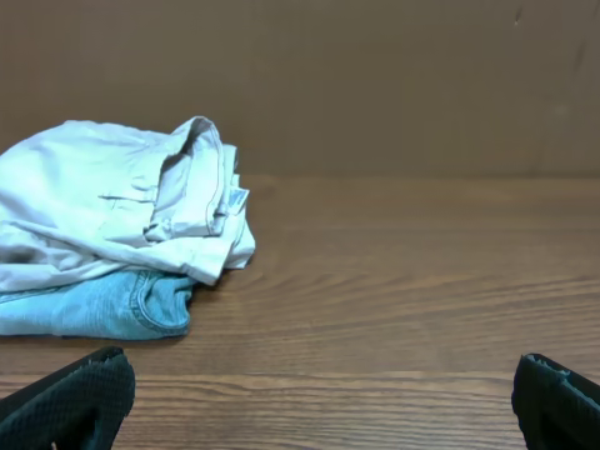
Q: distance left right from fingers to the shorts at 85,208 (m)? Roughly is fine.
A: 0.22 m left.
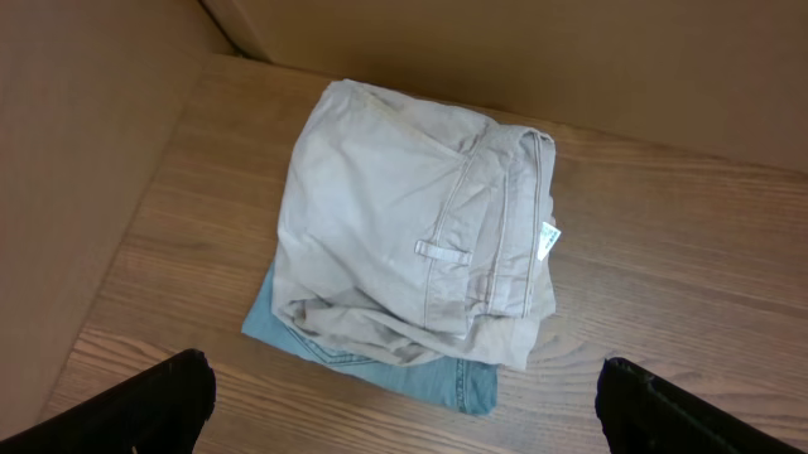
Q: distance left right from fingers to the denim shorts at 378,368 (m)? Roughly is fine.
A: 0.03 m left.
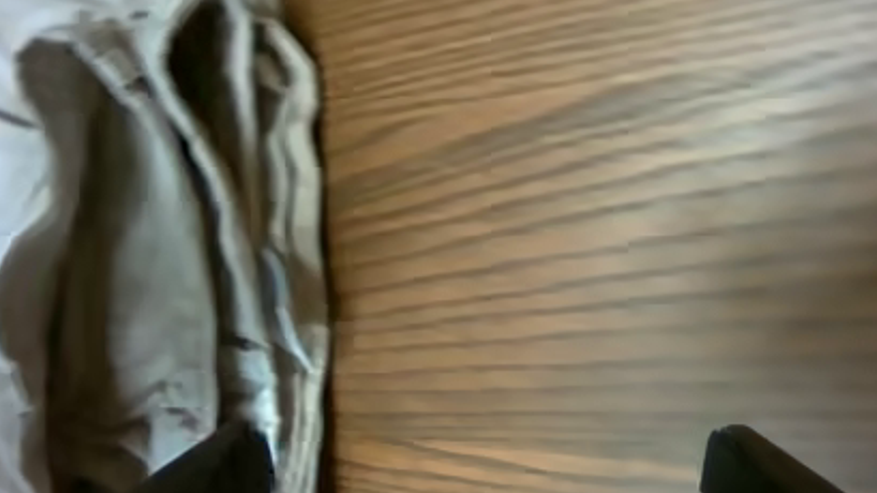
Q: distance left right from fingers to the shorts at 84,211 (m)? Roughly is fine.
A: 0.15 m left.
